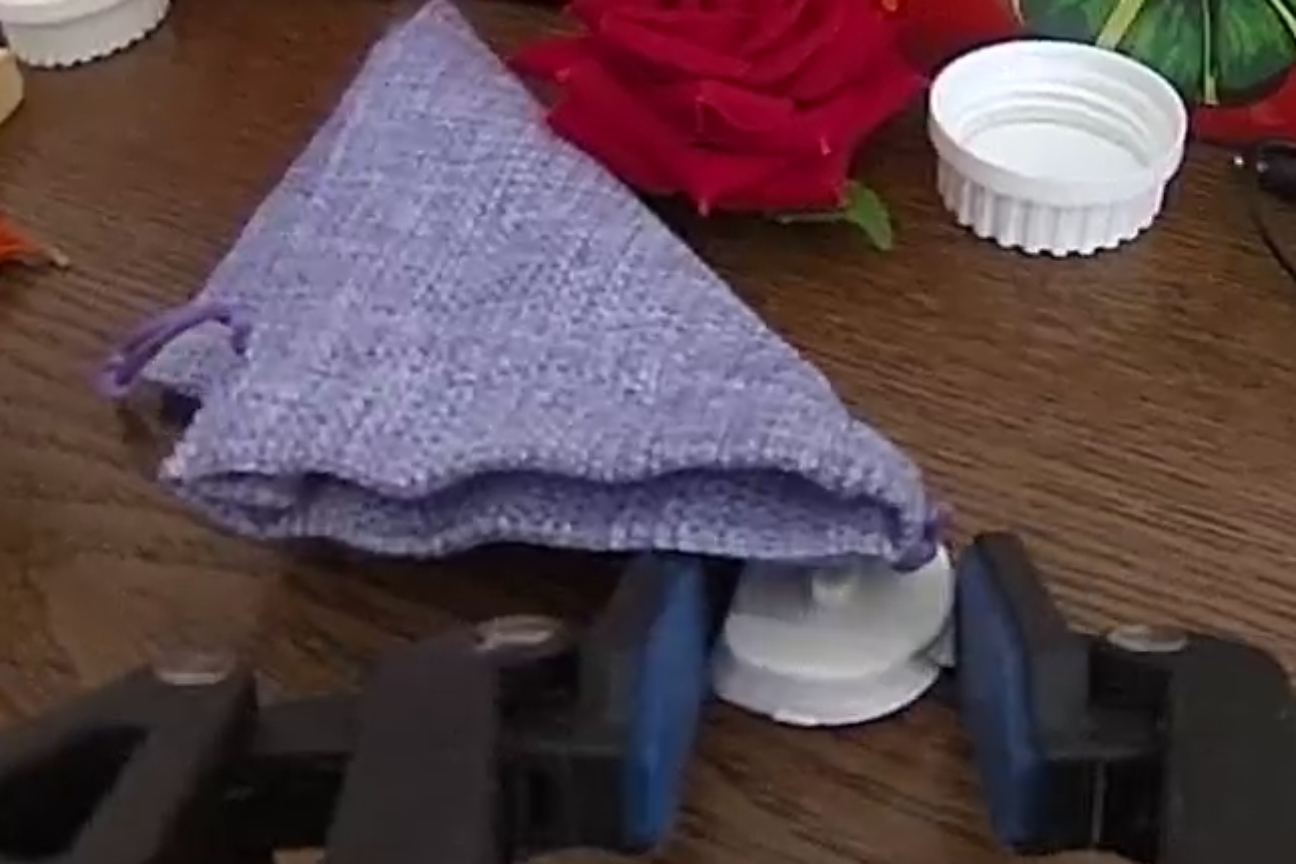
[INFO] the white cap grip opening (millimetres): 40
